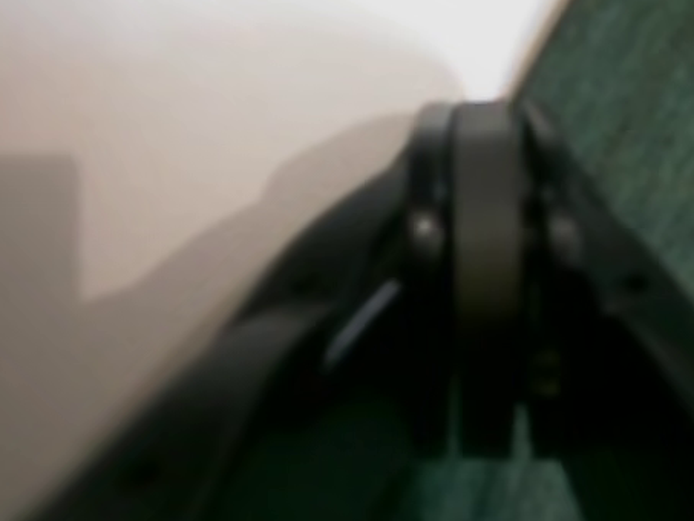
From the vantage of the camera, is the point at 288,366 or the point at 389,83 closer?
the point at 288,366

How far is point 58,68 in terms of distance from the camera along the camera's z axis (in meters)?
0.130

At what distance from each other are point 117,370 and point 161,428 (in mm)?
66

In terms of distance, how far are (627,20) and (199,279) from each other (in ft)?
0.252

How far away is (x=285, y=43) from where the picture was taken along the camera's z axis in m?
0.124

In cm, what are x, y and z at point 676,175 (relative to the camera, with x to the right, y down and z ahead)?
(5.2, -1.3, 12.4)

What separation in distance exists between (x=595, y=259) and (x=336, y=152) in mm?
50

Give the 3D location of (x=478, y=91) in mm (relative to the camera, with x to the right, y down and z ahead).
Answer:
(20, -25, 122)

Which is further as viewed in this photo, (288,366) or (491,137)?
(491,137)

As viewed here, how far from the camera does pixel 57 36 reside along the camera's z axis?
13.0 cm

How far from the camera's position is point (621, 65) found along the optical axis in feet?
0.407

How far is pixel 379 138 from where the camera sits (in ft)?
0.406

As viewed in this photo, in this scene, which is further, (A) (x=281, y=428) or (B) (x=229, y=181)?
(B) (x=229, y=181)

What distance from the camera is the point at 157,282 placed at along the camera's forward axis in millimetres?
131

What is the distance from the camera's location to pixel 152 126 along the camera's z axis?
12.9 centimetres

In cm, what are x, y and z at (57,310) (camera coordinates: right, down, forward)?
(-4.2, 0.7, 13.4)

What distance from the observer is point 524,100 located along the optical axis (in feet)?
0.401

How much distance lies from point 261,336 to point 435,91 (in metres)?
0.057

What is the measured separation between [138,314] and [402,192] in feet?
0.167

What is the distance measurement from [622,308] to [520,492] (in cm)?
5.5

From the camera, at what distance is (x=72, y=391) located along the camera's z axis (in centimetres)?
13.5
